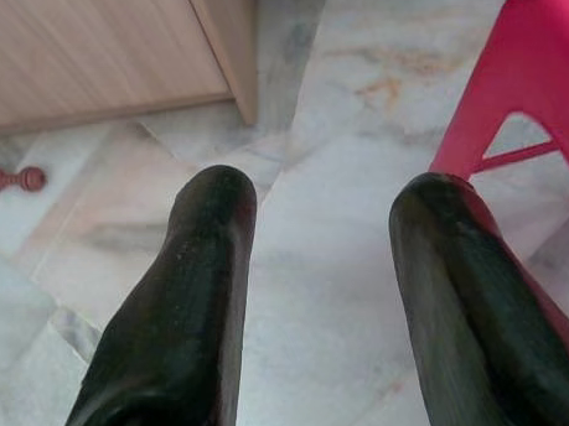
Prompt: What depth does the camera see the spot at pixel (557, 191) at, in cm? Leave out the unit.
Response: 66.6

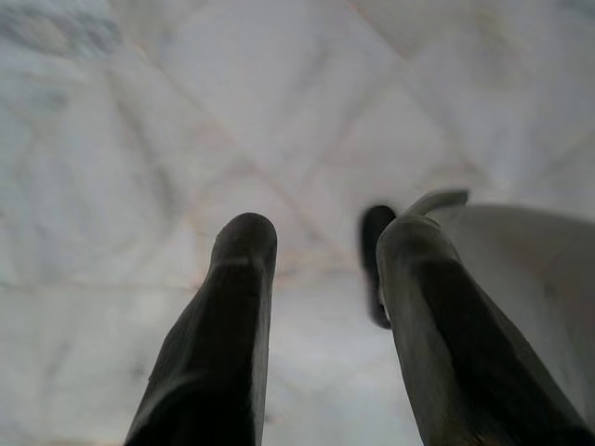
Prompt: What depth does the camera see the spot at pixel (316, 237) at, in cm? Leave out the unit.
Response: 64.2

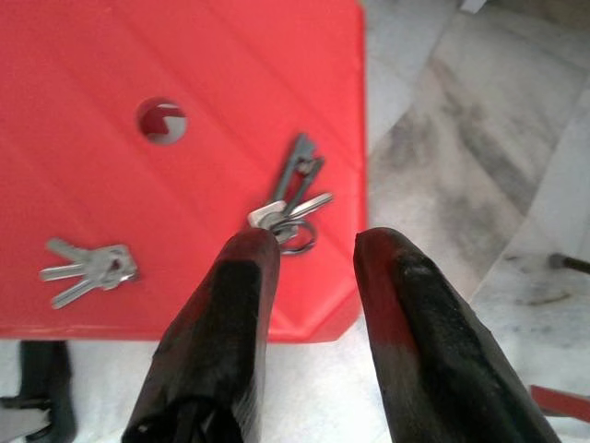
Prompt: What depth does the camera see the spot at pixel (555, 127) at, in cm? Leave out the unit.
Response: 78.0

